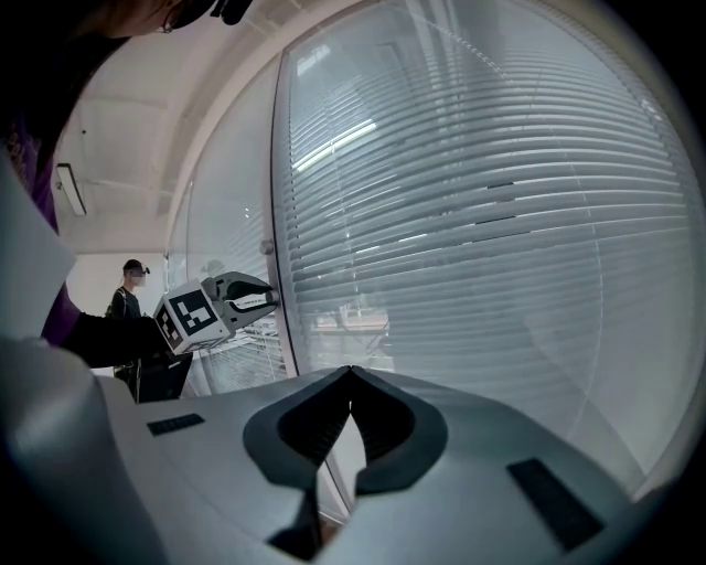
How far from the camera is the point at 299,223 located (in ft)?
1.117

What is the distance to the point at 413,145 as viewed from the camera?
0.217 meters

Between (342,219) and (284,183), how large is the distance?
0.709 ft

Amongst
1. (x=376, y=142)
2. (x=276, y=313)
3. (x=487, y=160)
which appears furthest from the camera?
(x=276, y=313)

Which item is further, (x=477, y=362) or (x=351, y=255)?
(x=351, y=255)

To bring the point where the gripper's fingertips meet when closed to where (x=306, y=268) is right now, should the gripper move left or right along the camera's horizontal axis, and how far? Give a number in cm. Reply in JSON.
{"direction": "left", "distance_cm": 9.0}

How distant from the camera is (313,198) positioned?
32.0cm

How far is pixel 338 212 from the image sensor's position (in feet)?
0.954

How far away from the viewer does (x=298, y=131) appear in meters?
0.343

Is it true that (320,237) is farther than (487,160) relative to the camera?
Yes

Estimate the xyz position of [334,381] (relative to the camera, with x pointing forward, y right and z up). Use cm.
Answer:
(8.5, -1.1, -5.6)

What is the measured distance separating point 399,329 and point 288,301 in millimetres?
233

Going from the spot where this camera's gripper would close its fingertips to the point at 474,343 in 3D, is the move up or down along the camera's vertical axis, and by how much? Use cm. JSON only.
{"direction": "down", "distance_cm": 3.1}

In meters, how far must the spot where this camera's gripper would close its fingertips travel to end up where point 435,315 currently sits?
0.163

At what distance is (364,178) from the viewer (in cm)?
26.2

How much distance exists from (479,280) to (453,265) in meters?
0.039

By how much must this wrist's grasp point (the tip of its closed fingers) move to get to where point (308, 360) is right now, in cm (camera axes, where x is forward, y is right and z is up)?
(23.6, -9.3, -12.2)

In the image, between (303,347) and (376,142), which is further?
(303,347)

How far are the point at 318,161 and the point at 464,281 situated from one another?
36.2 centimetres

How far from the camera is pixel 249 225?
1.442 ft

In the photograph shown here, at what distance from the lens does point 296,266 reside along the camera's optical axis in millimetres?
348

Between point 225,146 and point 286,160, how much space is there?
0.656m

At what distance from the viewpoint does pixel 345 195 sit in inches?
11.10

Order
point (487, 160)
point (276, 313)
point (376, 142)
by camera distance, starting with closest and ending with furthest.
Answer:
point (487, 160), point (376, 142), point (276, 313)

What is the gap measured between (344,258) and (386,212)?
0.104 meters

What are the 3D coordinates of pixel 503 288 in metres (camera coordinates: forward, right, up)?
(0.170, 0.191, -0.009)

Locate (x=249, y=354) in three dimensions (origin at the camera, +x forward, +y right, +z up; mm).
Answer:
(500, -363, -257)
